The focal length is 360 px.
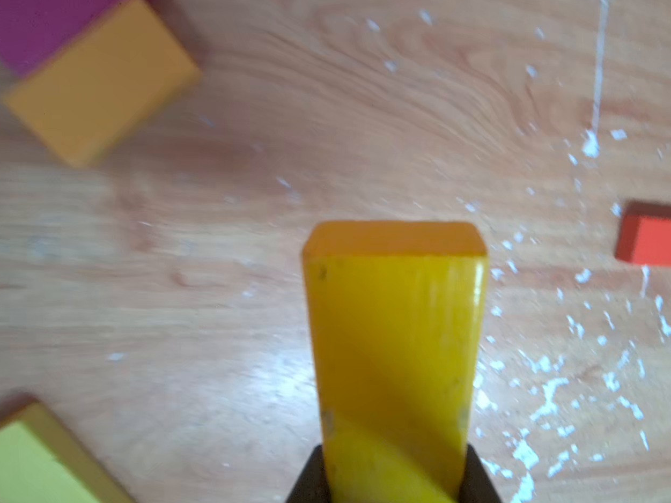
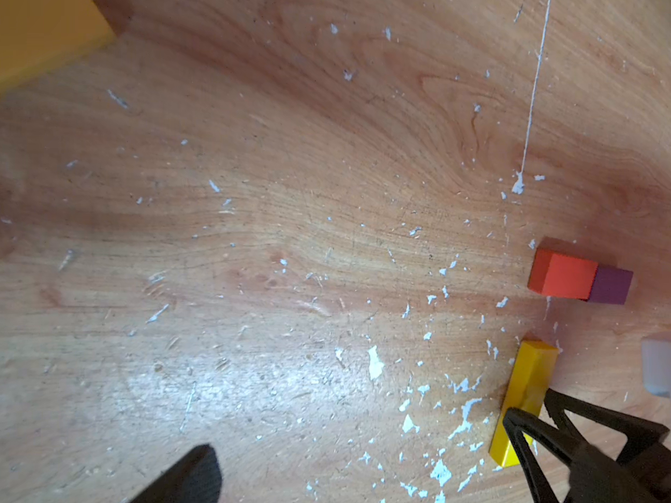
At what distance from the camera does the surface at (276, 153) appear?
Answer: By my estimate, the surface at (276, 153) is 161 millimeters from the camera.
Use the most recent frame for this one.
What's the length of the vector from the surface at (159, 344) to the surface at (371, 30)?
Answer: The vector from the surface at (159, 344) to the surface at (371, 30) has a length of 157 millimeters.
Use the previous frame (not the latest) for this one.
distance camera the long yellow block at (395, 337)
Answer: The estimated depth of the long yellow block at (395, 337) from the camera is 62 millimeters.
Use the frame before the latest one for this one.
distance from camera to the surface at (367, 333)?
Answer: Looking through the camera, the surface at (367, 333) is about 62 millimeters away.
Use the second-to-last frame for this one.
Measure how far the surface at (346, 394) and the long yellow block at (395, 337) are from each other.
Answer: The real-world distance between the surface at (346, 394) and the long yellow block at (395, 337) is approximately 15 millimeters.
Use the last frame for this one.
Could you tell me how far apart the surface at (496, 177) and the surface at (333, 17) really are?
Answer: The real-world distance between the surface at (496, 177) and the surface at (333, 17) is approximately 124 millimeters.
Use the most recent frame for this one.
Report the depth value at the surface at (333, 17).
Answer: In camera coordinates, the surface at (333, 17) has a depth of 159 millimeters.
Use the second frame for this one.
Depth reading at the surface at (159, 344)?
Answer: The surface at (159, 344) is at a depth of 160 millimeters.
